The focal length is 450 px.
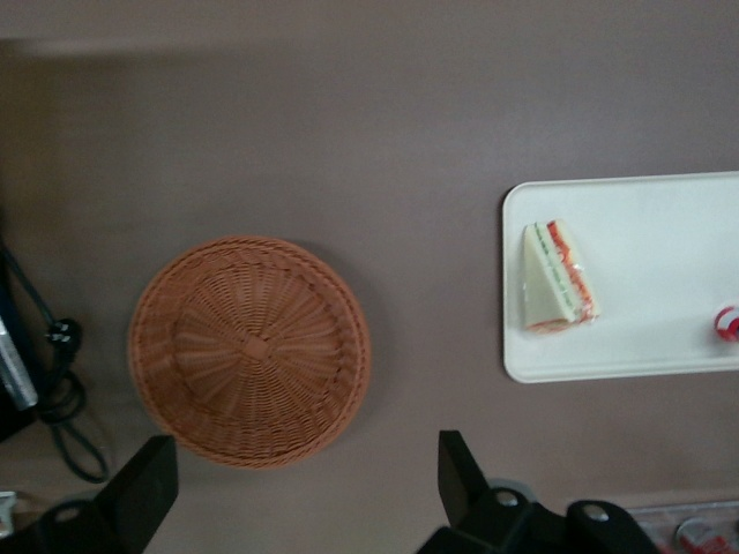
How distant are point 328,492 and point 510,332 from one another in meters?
0.339

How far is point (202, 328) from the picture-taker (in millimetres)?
578

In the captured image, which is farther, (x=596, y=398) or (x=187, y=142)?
(x=596, y=398)

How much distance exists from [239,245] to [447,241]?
0.259 metres

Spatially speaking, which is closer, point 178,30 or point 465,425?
point 178,30

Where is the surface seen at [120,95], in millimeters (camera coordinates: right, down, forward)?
(-310, -231, 546)

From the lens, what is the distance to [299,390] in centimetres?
59.6

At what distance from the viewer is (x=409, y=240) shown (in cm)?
58.0

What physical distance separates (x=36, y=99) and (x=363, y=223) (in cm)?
42.6

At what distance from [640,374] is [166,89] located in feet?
2.370

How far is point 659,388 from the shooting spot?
61.7 centimetres

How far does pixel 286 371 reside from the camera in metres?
0.594

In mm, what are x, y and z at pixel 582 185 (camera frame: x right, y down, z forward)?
(269, -126, 573)

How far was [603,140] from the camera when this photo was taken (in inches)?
22.26

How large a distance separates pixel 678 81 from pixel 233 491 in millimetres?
798

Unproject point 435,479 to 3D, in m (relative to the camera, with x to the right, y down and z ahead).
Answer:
(0.089, 0.278, 0.631)

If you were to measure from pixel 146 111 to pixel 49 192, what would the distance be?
162mm

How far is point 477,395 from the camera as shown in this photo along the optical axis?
2.014 ft

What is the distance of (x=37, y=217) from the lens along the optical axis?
565mm

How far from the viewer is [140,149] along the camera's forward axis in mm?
556
